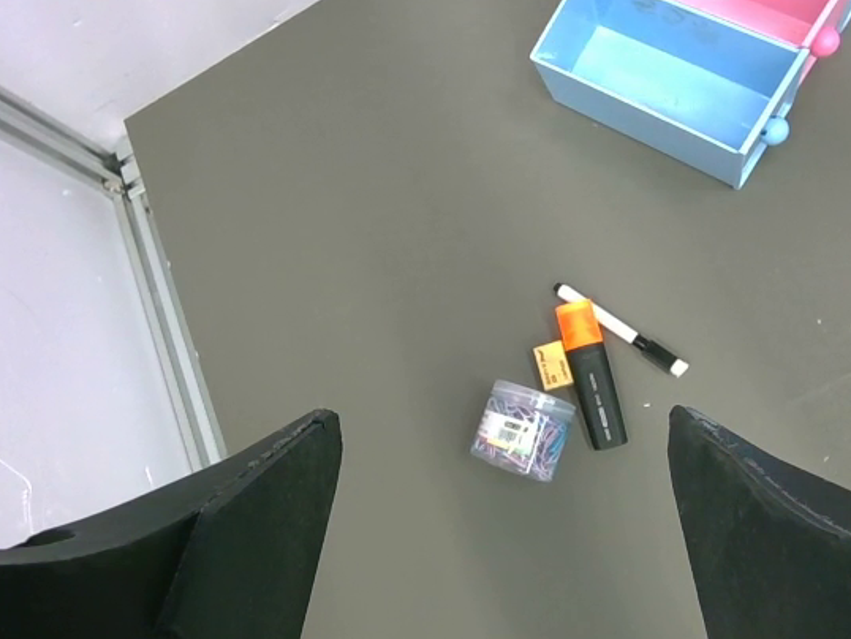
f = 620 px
For the orange-capped black marker seen at (578, 323) to stay on its side of the gripper but get farther away, must it move right or left in the camera's view? Format: JSON
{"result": "right"}

Suppose the orange-capped black marker seen at (578, 323) gets bumped rightward in the photo. Does that move it toward the centre? Format: JSON
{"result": "no"}

